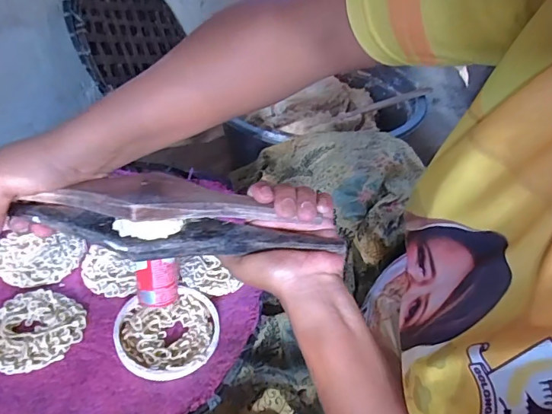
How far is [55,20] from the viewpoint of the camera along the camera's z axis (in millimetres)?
873

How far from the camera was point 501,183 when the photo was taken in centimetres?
24.7

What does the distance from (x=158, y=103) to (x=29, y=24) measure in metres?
0.640

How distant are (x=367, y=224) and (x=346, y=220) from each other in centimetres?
2.6

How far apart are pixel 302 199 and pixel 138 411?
0.207 metres

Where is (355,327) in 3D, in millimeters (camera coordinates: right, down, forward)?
(59, 90, 333)

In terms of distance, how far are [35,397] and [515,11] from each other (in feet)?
1.377

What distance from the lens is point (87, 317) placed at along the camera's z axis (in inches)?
15.82

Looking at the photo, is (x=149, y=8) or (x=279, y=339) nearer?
(x=279, y=339)

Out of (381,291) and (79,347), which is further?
(381,291)

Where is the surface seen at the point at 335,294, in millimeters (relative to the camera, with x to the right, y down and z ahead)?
(46, 68, 342)

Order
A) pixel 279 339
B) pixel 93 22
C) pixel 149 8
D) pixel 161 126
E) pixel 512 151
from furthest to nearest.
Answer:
1. pixel 149 8
2. pixel 93 22
3. pixel 279 339
4. pixel 161 126
5. pixel 512 151

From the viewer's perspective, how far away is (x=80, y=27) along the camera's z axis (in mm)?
855

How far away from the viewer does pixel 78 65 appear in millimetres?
950

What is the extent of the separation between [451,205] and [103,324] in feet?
1.001

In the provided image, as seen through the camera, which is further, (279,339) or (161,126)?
(279,339)

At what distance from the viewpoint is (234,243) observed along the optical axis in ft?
1.160

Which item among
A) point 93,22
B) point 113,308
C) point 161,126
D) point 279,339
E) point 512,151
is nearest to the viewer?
point 512,151

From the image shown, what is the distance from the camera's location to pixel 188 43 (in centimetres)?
34.3

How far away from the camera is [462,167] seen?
271 mm

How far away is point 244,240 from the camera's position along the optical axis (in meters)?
0.357

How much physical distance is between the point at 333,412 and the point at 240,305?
148 mm

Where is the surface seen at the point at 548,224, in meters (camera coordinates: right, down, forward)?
(0.137, 0.009, 0.218)
